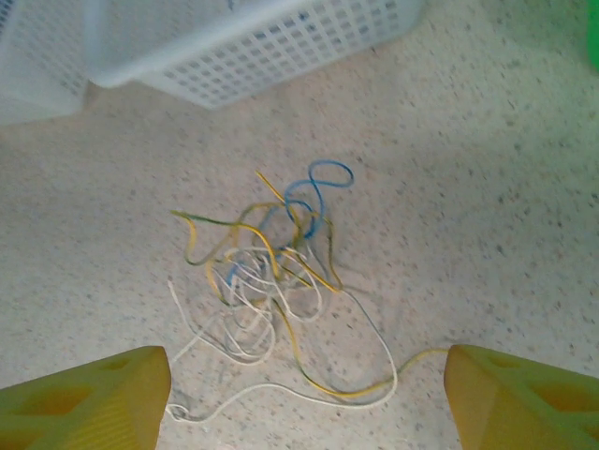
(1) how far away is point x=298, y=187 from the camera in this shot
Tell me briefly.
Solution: 11.2 inches, roughly.
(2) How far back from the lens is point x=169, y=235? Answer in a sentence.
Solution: It's roughly 12.6 inches from the lens.
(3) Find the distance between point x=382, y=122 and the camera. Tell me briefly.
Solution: 10.7 inches or so.
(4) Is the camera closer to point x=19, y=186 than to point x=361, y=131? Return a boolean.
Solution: False
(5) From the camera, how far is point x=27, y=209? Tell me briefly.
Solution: Somewhere near 16.2 inches.
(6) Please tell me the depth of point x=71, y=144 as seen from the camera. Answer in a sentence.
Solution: Its depth is about 16.2 inches.
